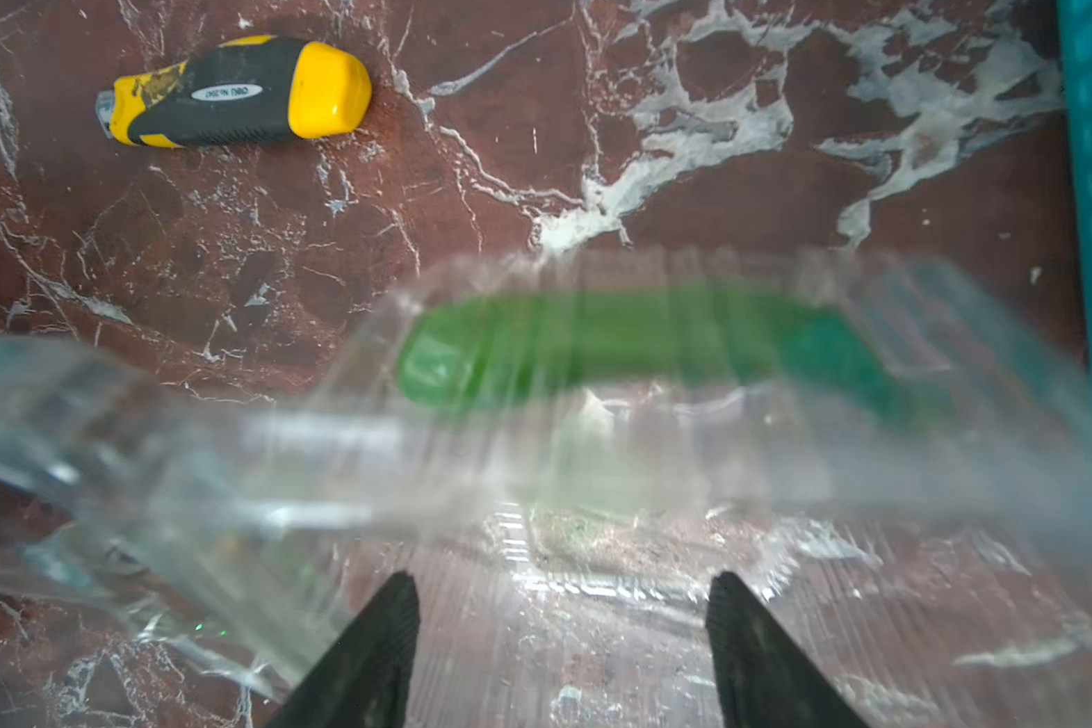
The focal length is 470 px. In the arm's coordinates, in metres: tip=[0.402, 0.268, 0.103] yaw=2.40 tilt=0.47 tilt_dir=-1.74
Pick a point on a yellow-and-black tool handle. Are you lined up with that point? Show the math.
Yellow-and-black tool handle: pixel (267, 87)
Going straight down, the gripper lands at: (623, 454)
Error right in the image ≈ -0.136 m
Error up in the image ≈ 0.131 m
Image right, in the arm's axes = (cos(yaw), sin(yaw)) = (cos(2.40), sin(2.40)) = (-0.737, 0.675)
Image up, in the arm's axes = (-sin(yaw), cos(yaw)) = (-0.675, -0.737)
Move = error right × image right + error up × image up = -0.136 × (-0.737, 0.675) + 0.131 × (-0.675, -0.737) = (0.012, -0.188) m
Goal = tip + move = (0.402, 0.268) + (0.012, -0.188) = (0.414, 0.080) m
Distance to move = √(0.012² + (-0.188)²) = 0.188 m
Lined up (within 0.02 m)? 0.188 ≥ 0.02, so no
